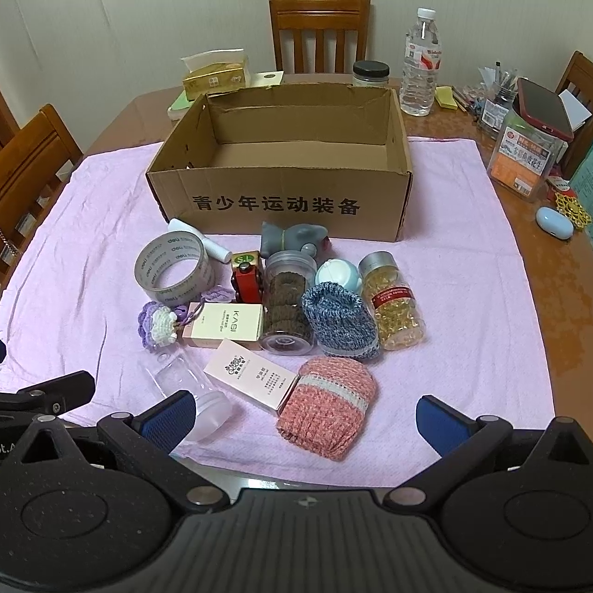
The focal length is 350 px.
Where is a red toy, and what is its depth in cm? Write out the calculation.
Location: (248, 280)
Edges: (245, 252), (247, 304)
Size in pixels = √((247 - 245)² + (304 - 252)²) = 52 px
Real size ≈ 5.3 cm
Depth = focal length · real size / size in pixels = 350 · 5.3 / 52 = 35.7 cm
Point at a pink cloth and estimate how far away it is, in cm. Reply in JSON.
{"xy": [458, 277], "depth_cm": 36.8}
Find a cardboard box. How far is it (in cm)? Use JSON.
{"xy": [282, 203], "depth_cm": 36.2}
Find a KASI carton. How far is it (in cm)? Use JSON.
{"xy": [225, 326], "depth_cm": 33.0}
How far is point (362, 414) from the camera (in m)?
0.28
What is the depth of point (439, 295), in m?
0.36
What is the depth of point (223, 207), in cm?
37.8
